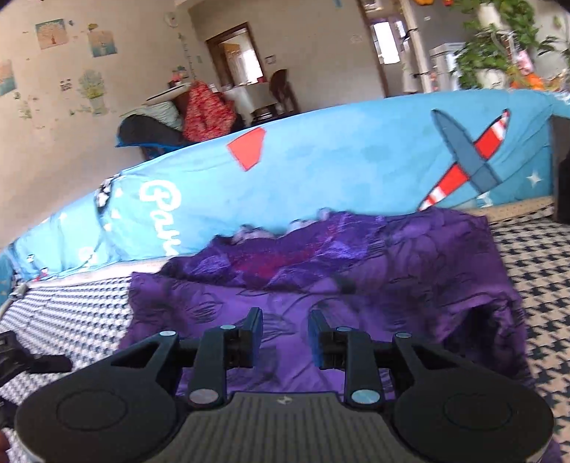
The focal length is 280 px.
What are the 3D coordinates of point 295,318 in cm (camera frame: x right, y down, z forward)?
(1.0, 7.6, 23.5)

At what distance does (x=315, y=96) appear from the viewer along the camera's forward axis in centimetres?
381.1

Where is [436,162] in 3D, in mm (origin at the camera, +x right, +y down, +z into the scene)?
(197, -94, 313)

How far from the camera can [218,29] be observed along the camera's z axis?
3605 millimetres

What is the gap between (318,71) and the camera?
11.826 feet

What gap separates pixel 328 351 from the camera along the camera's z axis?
8.8cm

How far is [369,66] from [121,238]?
4.119m

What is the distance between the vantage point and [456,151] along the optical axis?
0.301 metres

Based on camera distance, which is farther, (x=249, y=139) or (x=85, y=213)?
(x=85, y=213)

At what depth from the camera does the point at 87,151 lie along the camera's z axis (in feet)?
5.553

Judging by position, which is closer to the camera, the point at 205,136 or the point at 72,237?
the point at 72,237

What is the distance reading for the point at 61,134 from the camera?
1462mm

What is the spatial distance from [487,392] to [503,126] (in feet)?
1.260

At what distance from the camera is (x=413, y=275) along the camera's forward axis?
0.233 metres

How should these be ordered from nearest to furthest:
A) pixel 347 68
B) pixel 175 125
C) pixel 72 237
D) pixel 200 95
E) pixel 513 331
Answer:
pixel 513 331
pixel 72 237
pixel 200 95
pixel 175 125
pixel 347 68

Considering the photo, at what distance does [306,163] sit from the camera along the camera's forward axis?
36.0 centimetres

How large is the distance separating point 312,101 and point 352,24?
140.9 cm

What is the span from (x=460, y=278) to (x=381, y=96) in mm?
4175

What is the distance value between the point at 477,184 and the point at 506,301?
0.206m

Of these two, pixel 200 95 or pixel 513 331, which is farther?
pixel 200 95

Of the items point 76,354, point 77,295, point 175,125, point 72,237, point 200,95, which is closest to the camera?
point 76,354

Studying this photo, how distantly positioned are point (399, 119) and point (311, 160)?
13.1 cm

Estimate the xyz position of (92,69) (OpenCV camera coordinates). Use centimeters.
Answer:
(-164.5, -144.7, 163.9)
